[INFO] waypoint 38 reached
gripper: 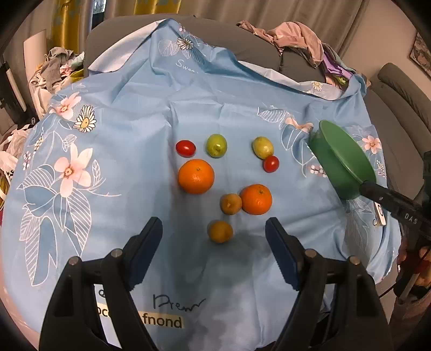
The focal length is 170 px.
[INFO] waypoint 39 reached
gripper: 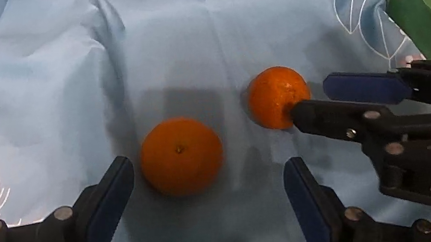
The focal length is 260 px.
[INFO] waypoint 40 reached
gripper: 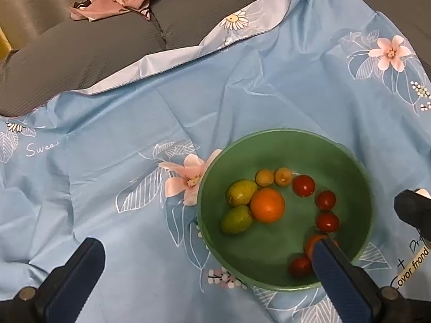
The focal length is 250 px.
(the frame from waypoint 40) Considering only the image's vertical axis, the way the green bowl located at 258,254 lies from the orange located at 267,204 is down.
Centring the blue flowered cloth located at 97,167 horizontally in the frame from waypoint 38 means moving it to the right.
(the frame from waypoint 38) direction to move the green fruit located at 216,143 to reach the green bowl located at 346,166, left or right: right
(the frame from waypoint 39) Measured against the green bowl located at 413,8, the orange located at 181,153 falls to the left in the image.
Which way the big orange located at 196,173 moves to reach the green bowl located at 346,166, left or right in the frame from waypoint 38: right.
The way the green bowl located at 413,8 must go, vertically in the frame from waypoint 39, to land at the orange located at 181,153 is down.
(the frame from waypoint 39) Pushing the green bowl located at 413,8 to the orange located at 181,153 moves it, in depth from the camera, closer
